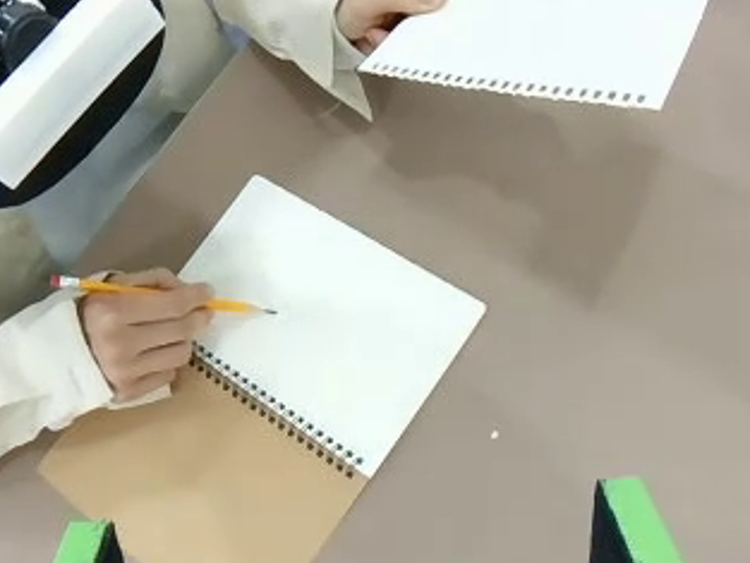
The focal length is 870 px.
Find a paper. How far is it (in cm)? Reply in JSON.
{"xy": [576, 3], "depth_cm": 44.8}
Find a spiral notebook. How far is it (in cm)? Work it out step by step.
Pixel: (224, 482)
Edge pixels: (141, 561), (375, 242)
Apparent size = sqrt((375 - 141)^2 + (561 - 242)^2) = 396 px
True size ≈ 27.4 cm
Distance from the camera = focal length * true size / apparent size = 870 * 27.4 / 396 = 60.2 cm
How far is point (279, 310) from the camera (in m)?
0.608
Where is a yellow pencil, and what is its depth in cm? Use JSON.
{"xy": [245, 307], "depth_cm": 59.9}
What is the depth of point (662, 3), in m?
0.416
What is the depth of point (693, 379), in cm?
52.0
